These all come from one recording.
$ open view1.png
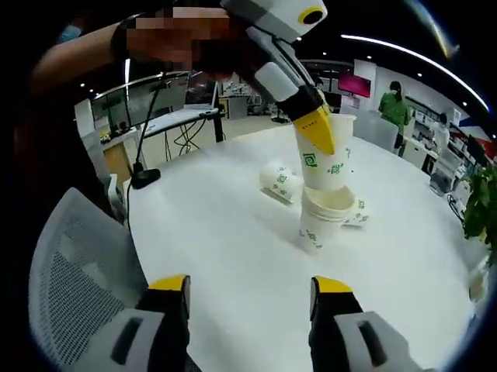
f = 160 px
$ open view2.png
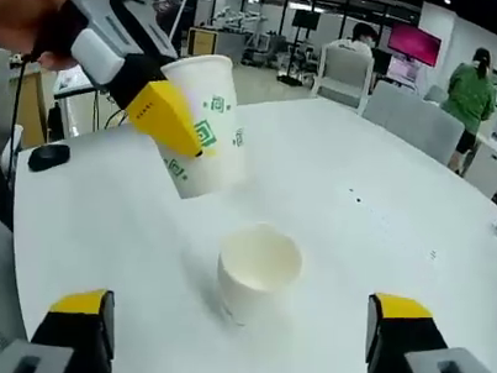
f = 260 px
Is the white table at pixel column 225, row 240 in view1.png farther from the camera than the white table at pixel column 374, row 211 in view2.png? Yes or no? no
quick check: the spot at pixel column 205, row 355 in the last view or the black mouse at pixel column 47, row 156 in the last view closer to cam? the spot at pixel column 205, row 355 in the last view
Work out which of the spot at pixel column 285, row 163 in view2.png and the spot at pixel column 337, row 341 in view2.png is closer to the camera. the spot at pixel column 337, row 341 in view2.png
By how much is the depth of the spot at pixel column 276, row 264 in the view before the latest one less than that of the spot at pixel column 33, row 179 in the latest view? 0.146 metres
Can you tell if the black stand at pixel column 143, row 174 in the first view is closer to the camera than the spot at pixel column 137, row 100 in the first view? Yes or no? yes
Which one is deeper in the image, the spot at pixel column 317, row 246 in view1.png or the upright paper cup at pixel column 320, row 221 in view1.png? the spot at pixel column 317, row 246 in view1.png
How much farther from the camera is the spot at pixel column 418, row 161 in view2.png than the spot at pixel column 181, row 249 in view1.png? 0.521 metres
